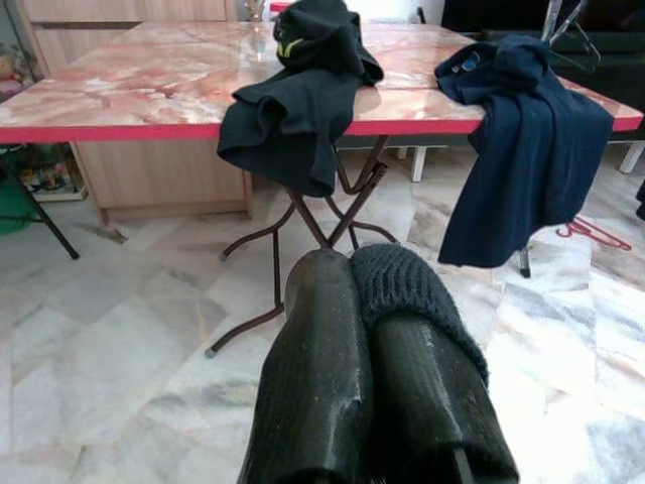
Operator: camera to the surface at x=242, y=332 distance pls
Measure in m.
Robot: The depth is 1.112 metres.
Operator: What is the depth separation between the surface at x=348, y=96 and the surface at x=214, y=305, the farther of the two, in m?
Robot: By about 0.689 metres.
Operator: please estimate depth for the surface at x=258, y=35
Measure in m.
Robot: It's roughly 0.929 metres from the lens.
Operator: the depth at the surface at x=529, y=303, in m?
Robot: About 1.236 metres from the camera.
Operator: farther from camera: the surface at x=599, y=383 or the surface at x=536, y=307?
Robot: The surface at x=536, y=307 is deeper.
